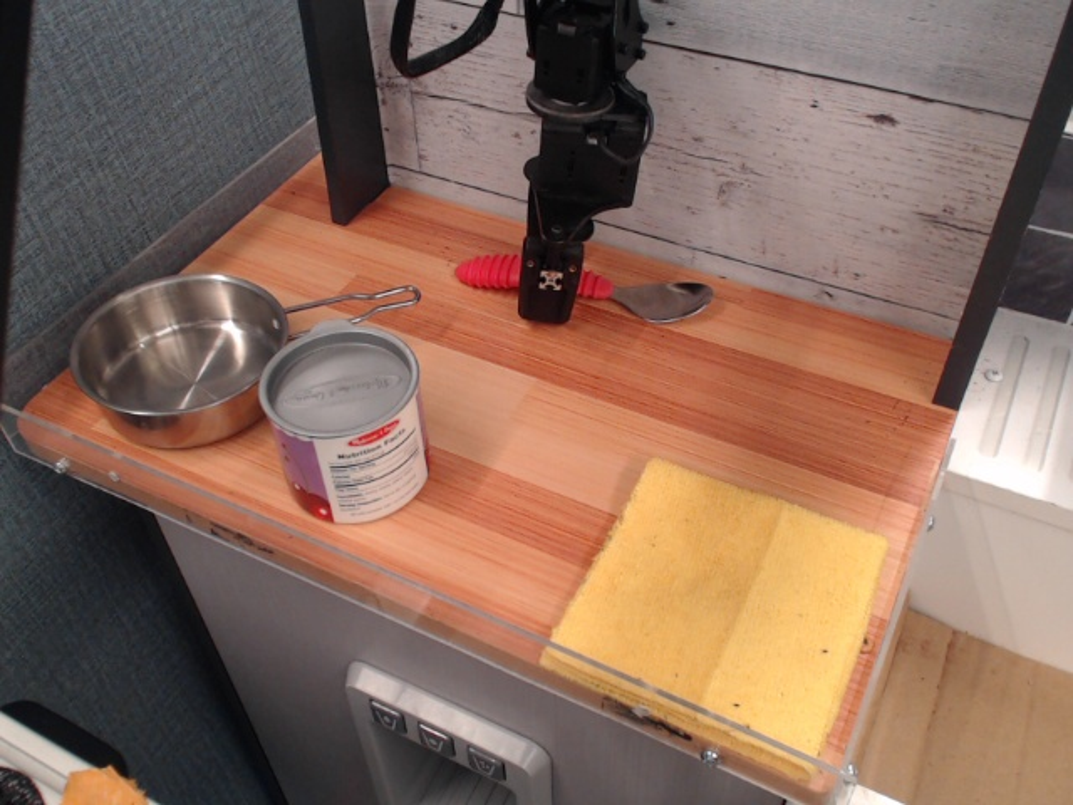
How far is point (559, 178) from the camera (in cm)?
47.5
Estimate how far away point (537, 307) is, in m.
0.507
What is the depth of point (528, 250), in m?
0.472
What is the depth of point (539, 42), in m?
0.438
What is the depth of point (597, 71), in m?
0.440
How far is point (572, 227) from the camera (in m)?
0.462
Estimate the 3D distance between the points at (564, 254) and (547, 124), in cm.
5.8
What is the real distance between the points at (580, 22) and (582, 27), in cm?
0.5
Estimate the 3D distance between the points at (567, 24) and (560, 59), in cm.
1.5
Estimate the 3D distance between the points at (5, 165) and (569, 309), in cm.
34.9
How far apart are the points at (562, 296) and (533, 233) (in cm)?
6.3
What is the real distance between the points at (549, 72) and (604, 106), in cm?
2.8
